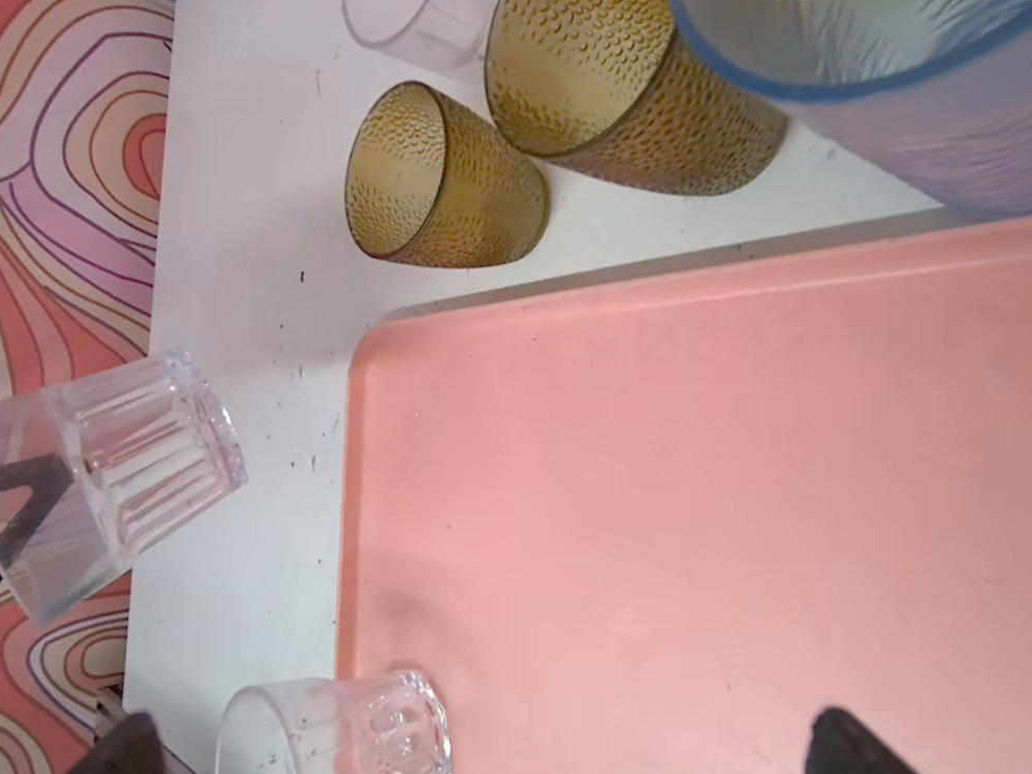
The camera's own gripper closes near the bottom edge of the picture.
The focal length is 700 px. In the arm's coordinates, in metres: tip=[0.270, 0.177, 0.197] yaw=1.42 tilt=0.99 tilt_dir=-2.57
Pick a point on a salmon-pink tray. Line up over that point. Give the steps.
Salmon-pink tray: pixel (921, 479)
Where the gripper would land: (897, 620)
Error right in the image ≈ 0.012 m
Error up in the image ≈ 0.040 m
Image right, in the arm's axes = (cos(yaw), sin(yaw)) = (cos(1.42), sin(1.42)) = (0.150, 0.989)
Image up, in the arm's axes = (-sin(yaw), cos(yaw)) = (-0.989, 0.150)
Move = error right × image right + error up × image up = 0.012 × (0.150, 0.989) + 0.040 × (-0.989, 0.150) = (-0.038, 0.018) m
Goal = tip + move = (0.270, 0.177) + (-0.038, 0.018) = (0.232, 0.195) m
Distance to move = √((-0.038)² + 0.018²) = 0.042 m
Already lined up (within 0.02 m)? 0.042 ≥ 0.02, so no
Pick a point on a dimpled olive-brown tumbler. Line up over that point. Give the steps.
Dimpled olive-brown tumbler: pixel (447, 197)
Where the gripper would land: (897, 620)
Error right in the image ≈ -0.128 m
Error up in the image ≈ 0.148 m
Image right, in the arm's axes = (cos(yaw), sin(yaw)) = (cos(1.42), sin(1.42)) = (0.150, 0.989)
Image up, in the arm's axes = (-sin(yaw), cos(yaw)) = (-0.989, 0.150)
Move = error right × image right + error up × image up = -0.128 × (0.150, 0.989) + 0.148 × (-0.989, 0.150) = (-0.166, -0.104) m
Goal = tip + move = (0.270, 0.177) + (-0.166, -0.104) = (0.104, 0.073) m
Distance to move = √((-0.166)² + (-0.104)²) = 0.196 m
Already lined up (within 0.02 m)? 0.196 ≥ 0.02, so no
